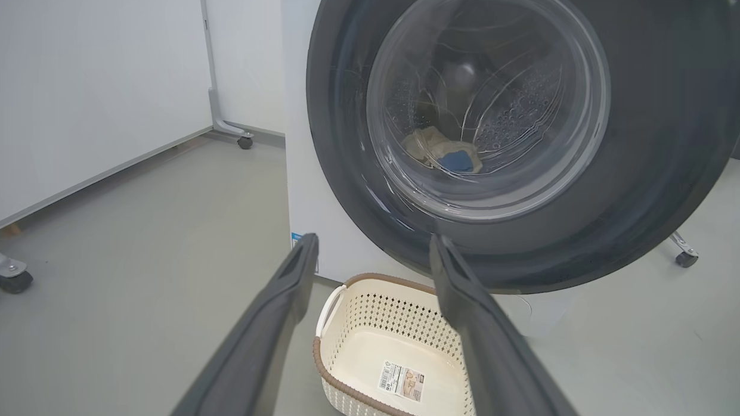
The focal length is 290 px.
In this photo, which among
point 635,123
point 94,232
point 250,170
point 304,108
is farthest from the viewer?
point 250,170

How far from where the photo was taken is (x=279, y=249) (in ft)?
2.630

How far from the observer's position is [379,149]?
1.605ft

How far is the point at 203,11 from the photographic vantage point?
1.047 m

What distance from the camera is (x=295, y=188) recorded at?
1.879 ft

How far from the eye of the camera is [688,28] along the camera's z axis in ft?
0.866

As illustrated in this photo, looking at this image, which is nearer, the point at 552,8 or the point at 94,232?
the point at 552,8

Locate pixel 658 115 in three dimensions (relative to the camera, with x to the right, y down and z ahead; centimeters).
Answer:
(32.8, -10.5, 31.0)

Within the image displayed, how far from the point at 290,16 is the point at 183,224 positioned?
69.9 cm

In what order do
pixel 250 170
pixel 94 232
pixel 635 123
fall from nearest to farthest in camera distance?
1. pixel 635 123
2. pixel 94 232
3. pixel 250 170

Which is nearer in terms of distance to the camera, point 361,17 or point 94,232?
point 361,17

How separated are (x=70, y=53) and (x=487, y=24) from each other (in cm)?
102.3

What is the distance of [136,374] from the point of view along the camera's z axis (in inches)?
20.02

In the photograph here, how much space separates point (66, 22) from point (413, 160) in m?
0.954

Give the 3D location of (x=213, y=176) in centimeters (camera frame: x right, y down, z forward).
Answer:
(-58.8, -11.9, 109.0)

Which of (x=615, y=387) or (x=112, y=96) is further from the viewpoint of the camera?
(x=112, y=96)

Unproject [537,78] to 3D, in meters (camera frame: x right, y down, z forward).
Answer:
(0.238, -0.183, 0.400)

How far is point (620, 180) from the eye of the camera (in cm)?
36.0

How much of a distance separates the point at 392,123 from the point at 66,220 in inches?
39.22

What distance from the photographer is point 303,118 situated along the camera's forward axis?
1.588ft

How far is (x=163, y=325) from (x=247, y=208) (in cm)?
42.6

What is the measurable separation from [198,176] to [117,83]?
0.372 m

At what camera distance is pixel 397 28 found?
38.8cm
